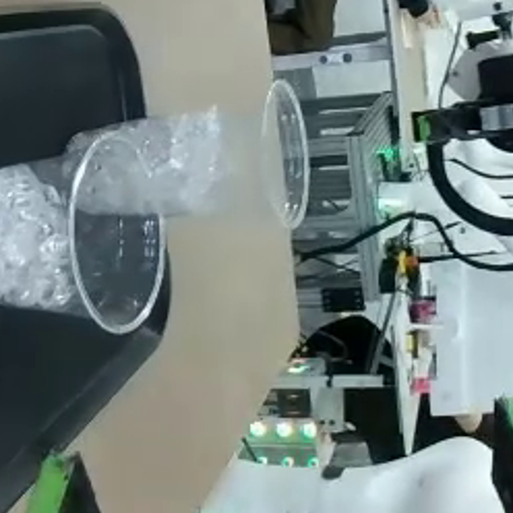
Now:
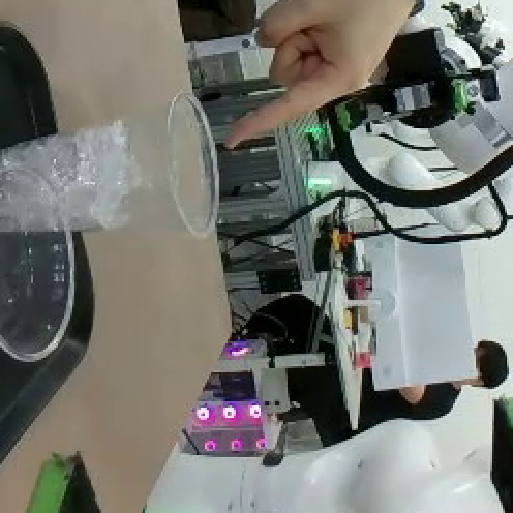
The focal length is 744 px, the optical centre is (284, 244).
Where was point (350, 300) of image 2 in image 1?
[413, 324]
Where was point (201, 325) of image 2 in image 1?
[272, 329]
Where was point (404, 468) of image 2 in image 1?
[462, 490]
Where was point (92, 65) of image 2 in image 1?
[181, 58]
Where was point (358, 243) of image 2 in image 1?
[424, 266]
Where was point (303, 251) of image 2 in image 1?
[368, 271]
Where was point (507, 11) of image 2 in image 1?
out of view
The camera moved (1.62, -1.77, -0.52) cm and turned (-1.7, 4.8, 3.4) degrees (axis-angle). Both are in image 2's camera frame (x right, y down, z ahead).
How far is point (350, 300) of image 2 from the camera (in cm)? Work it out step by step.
Match in image 1: (413, 324)
Lens distortion: small
Corrected for the turn = (413, 324) rotated by (1.7, -4.8, -3.4) degrees = (353, 295)
Shift in y = 295 - 300 = -5 px, too small to triangulate
Depth by eye ≈ 283.4 cm
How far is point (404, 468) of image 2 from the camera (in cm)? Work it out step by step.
Match in image 1: (462, 490)
Lens distortion: too large to triangulate
Depth by eye ≈ 87.7 cm
